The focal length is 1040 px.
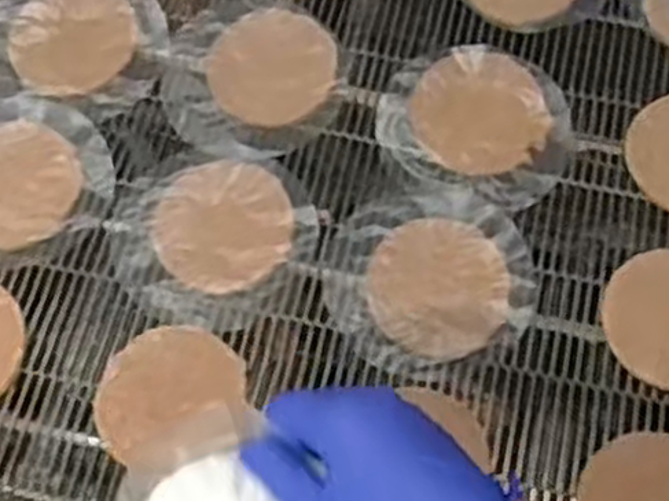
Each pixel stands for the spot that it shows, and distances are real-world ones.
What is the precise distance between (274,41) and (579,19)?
0.21 m

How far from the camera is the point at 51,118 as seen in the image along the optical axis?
0.67 metres

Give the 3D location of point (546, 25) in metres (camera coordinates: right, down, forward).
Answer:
(0.145, -0.155, 0.709)

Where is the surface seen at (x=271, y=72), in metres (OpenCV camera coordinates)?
(-0.042, -0.119, 0.688)

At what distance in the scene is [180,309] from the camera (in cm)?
61.8

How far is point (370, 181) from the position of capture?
65.6 cm

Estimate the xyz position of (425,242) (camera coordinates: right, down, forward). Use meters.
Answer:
(0.055, -0.005, 0.634)

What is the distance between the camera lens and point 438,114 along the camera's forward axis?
67.2cm

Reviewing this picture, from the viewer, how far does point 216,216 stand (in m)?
0.64

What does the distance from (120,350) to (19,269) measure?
0.271 feet

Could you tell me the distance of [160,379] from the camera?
0.60 m

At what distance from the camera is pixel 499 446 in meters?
0.59

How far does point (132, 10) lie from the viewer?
707mm

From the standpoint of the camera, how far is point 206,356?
605mm
